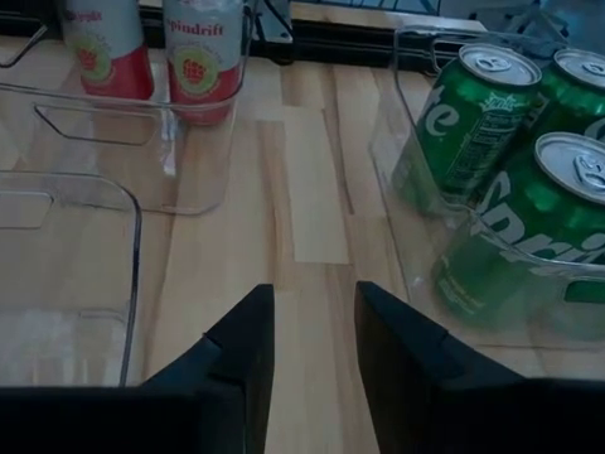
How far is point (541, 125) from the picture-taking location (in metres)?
0.307

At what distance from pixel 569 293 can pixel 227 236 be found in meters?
0.220

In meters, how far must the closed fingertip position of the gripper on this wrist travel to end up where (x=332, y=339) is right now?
0.169

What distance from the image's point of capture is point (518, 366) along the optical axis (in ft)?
0.917

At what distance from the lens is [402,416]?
7.2cm

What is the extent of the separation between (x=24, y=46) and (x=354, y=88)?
1.250ft

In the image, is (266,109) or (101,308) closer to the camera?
(101,308)

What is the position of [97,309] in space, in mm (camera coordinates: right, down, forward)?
(-132, 53, 252)

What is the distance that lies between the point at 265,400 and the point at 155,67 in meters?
0.454

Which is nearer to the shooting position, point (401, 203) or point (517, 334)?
point (517, 334)

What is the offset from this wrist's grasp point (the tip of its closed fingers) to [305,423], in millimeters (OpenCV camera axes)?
(0, 92, 122)

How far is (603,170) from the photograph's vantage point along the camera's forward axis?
8.50 inches

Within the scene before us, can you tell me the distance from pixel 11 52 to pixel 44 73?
0.062 m

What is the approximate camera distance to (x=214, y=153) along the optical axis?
0.371 meters

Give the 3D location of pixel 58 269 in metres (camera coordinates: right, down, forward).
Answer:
(-0.167, 0.029, 0.266)

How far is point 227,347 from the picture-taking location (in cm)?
6.8

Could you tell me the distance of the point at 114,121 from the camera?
378 mm

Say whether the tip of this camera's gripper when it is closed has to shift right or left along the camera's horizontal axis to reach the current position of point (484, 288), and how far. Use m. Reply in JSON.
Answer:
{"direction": "right", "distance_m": 0.109}

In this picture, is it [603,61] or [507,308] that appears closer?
[507,308]

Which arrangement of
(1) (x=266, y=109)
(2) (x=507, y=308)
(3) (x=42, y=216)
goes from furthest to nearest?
(1) (x=266, y=109) → (3) (x=42, y=216) → (2) (x=507, y=308)

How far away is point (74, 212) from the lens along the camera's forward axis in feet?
0.983

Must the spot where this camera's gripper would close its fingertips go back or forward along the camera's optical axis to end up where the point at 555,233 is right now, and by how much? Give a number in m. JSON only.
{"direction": "forward", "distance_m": 0.105}

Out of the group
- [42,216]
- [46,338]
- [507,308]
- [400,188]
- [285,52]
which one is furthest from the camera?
[285,52]

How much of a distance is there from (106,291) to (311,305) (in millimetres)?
138

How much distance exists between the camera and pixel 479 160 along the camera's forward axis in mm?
305

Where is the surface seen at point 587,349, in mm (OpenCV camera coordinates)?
(197, 85, 298)

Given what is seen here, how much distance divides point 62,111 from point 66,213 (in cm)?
13.8
